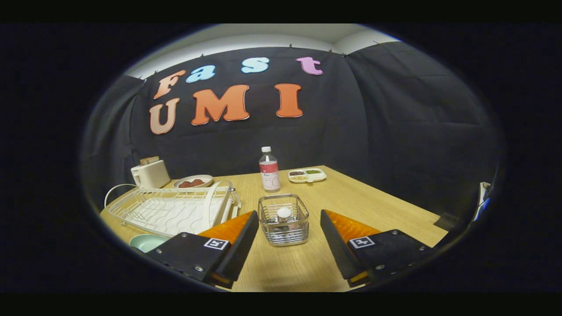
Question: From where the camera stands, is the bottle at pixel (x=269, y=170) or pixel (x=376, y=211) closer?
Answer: pixel (x=376, y=211)

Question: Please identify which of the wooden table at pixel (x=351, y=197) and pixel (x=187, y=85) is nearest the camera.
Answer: wooden table at pixel (x=351, y=197)

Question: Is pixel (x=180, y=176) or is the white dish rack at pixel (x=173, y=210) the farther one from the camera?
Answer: pixel (x=180, y=176)

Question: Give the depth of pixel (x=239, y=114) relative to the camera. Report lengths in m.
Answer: 0.697

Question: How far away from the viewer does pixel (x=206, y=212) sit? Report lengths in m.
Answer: 0.176

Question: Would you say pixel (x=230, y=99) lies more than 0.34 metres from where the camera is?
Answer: yes

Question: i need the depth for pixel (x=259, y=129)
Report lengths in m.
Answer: 0.735

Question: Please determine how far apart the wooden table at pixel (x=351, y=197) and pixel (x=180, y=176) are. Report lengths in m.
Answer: 0.891

